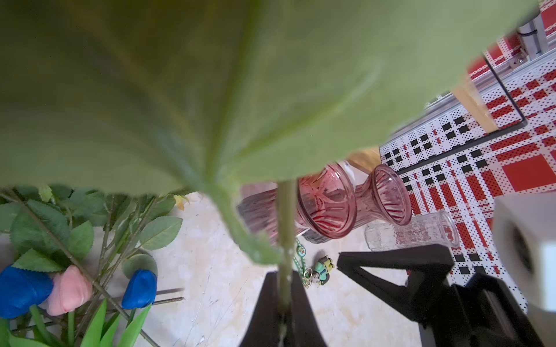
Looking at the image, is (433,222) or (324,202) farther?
(433,222)

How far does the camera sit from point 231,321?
31.6 cm

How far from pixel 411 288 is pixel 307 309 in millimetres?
145

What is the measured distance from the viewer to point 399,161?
0.753m

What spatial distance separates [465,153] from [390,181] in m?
0.449

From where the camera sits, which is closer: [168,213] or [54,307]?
[54,307]

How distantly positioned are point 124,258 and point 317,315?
1.187 ft

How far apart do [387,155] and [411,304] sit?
0.733 m

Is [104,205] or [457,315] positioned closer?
[457,315]

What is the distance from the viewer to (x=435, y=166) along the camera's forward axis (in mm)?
652

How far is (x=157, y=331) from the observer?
267mm

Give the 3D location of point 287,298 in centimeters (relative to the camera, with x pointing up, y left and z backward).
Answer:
(-4.5, -0.3, -7.4)

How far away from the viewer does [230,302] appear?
1.070ft

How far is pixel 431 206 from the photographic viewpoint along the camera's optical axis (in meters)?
0.647

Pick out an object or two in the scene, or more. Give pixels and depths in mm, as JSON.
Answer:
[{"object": "brownish-purple vase", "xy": [387, 195], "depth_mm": 351}]

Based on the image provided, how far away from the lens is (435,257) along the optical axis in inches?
5.73

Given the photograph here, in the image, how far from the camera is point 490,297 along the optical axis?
5.12 inches

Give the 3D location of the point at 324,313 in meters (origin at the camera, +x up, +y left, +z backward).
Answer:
(-0.281, -0.091, -0.412)
